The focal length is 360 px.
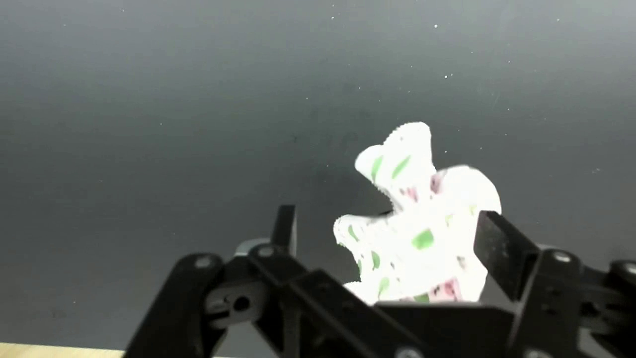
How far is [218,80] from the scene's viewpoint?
435mm

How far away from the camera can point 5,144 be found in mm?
448

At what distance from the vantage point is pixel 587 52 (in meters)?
0.443

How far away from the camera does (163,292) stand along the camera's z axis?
0.095 meters

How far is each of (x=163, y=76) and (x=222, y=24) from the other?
0.305 feet

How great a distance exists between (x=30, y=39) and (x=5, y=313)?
37.6 centimetres

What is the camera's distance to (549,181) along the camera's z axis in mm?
486

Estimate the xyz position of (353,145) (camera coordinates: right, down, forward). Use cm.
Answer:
(4.2, -4.5, 46.1)

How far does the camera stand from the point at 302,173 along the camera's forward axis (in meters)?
0.469

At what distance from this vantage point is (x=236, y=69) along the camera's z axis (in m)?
0.432

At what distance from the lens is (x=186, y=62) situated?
1.406 ft

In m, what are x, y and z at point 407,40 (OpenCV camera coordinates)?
(0.103, -0.165, 0.430)

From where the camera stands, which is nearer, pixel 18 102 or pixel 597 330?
pixel 597 330

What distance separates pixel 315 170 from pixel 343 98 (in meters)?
0.097

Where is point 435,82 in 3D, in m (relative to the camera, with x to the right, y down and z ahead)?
(0.141, -0.119, 0.444)

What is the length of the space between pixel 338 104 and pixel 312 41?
3.13 inches

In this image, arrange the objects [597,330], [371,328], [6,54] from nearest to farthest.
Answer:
[371,328], [597,330], [6,54]

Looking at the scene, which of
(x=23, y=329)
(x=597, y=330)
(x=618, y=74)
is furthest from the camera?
(x=23, y=329)

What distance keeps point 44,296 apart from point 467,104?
0.623 meters

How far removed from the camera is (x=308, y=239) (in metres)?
0.495

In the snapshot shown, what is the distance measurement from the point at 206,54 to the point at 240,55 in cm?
3.9

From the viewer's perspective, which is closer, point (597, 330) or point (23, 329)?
point (597, 330)

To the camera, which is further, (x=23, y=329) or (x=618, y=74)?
(x=23, y=329)
